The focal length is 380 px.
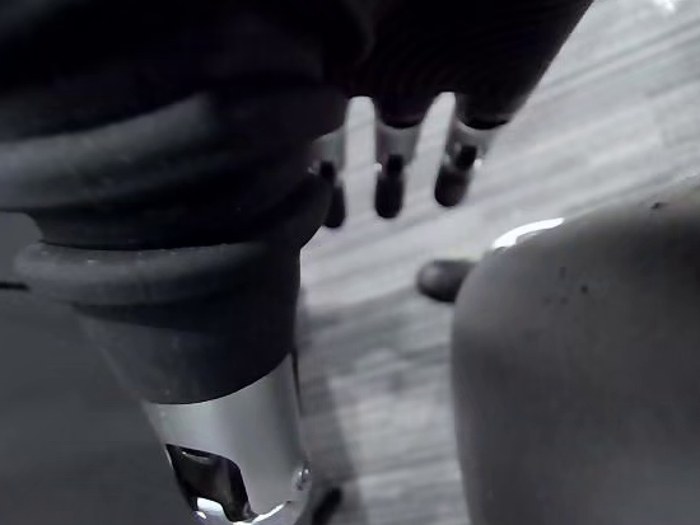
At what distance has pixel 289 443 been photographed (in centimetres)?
8.2

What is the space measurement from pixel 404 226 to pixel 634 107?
349 mm

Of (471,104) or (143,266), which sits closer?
(143,266)

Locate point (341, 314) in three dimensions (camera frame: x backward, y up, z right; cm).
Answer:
(-63.2, -8.6, -1.3)

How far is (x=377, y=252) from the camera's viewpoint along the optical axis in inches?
24.16

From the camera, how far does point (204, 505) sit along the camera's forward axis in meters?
0.075

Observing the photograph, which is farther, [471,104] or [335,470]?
[335,470]

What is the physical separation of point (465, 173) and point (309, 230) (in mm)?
114

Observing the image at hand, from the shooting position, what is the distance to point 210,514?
0.077 meters

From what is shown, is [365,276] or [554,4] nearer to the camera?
[554,4]

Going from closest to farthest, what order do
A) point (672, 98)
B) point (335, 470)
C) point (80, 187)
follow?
point (80, 187), point (672, 98), point (335, 470)

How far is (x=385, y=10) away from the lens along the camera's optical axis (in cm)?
6.7

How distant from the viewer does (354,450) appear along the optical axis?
2.038 ft

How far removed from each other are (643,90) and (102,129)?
2.158ft

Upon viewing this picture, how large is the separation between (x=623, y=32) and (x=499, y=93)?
596mm

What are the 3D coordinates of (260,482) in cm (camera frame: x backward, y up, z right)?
(-7.8, -4.4, -1.8)

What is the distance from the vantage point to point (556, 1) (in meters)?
0.073

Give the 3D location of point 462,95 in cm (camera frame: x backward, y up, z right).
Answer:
(-10.4, 4.5, 3.1)

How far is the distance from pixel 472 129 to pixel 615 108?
0.528 m

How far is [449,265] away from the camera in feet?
1.870

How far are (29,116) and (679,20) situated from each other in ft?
2.354

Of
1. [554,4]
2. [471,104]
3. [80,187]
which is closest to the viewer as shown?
[80,187]

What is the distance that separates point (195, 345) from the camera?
61mm
